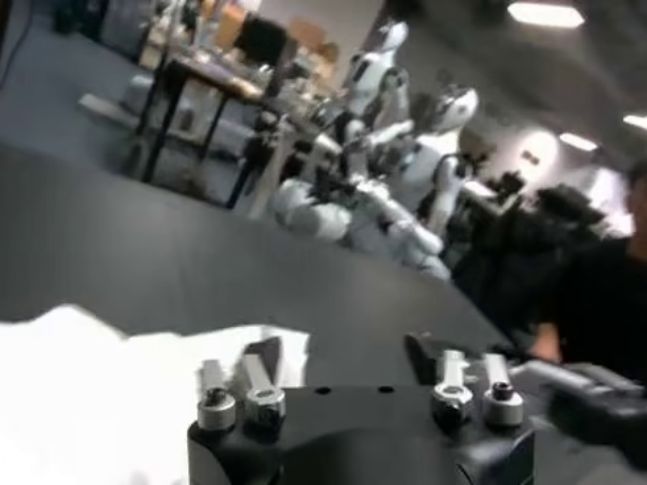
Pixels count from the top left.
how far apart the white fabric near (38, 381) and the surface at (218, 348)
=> Best guess: 0.14 m.
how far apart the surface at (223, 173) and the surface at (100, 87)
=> Best guess: 1.42 m.
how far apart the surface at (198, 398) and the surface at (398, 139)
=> Best guess: 2.75 m.
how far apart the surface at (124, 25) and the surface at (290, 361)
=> Best guess: 6.22 m.
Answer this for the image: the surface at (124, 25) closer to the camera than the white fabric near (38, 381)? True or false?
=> false
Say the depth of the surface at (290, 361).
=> Roughly 0.42 m from the viewpoint.
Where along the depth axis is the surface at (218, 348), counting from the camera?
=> About 0.38 m from the camera.
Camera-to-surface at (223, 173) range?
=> I'd say 3.45 m.
